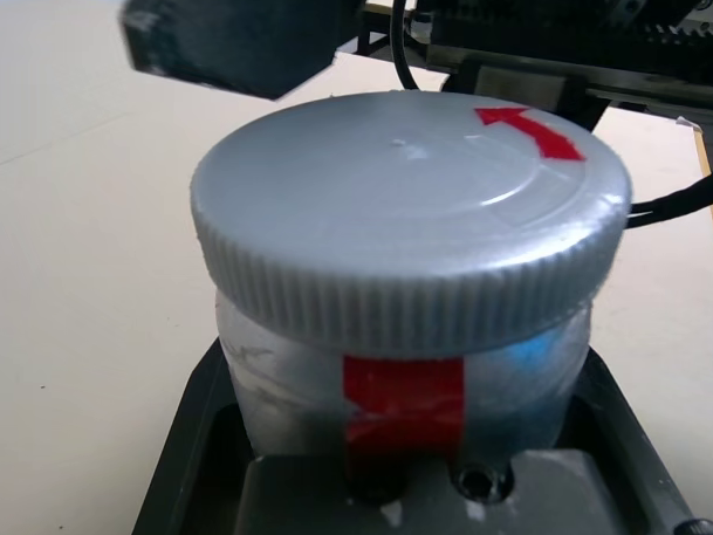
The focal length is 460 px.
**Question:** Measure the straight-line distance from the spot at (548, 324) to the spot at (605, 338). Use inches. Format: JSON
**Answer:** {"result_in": 9}

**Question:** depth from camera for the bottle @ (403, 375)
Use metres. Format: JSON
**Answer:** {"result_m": 0.06}

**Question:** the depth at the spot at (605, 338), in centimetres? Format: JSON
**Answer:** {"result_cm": 25}

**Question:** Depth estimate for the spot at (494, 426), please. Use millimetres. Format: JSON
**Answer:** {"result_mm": 68}

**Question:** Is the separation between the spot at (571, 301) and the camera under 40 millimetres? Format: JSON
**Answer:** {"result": false}

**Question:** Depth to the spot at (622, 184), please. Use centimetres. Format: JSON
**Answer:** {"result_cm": 7}

